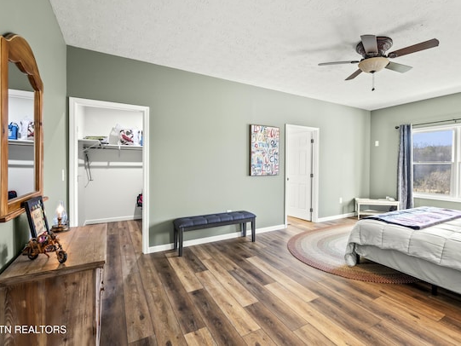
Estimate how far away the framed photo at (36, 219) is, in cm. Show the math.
Edge pixels: (32, 197), (41, 235)
Physical span ≈ 24.8 cm
Span in pixels = √((41 - 32)² + (235 - 197)²) = 39 px
Focal length ≈ 250 px
Depth = focal length · physical span / span in pixels = 250 · 24.8 / 39 = 159.0 cm
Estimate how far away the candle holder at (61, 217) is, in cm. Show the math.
Edge pixels: (59, 201), (63, 231)
Physical span ≈ 24.1 cm
Span in pixels = √((63 - 59)² + (231 - 201)²) = 30 px
Depth = focal length · physical span / span in pixels = 250 · 24.1 / 30 = 200.8 cm
